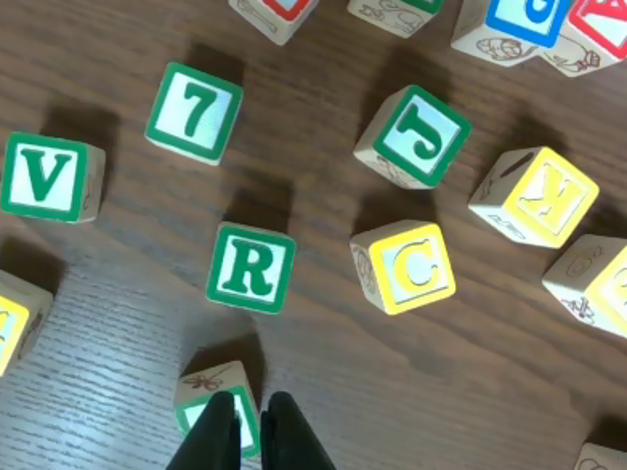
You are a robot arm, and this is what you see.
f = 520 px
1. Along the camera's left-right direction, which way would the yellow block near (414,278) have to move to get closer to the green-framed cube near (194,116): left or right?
Left
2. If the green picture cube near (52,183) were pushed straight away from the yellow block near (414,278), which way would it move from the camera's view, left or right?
Left
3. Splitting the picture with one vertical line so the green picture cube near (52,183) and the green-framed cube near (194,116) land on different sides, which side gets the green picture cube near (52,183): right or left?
Left
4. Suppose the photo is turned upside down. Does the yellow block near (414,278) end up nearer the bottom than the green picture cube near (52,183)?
No
